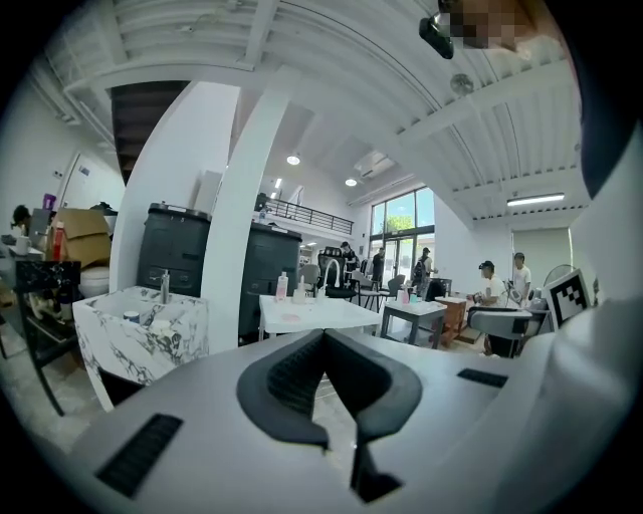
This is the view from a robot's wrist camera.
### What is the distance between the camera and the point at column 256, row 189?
Somewhere near 0.912 m.

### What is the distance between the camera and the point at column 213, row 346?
Somewhere near 0.675 m.

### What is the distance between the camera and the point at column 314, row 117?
Somewhere near 3.884 m.

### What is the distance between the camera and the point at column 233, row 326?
Somewhere near 0.748 m.

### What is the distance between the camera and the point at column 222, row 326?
Somewhere near 0.715 m.

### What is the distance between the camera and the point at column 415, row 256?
Somewhere near 5.001 m.

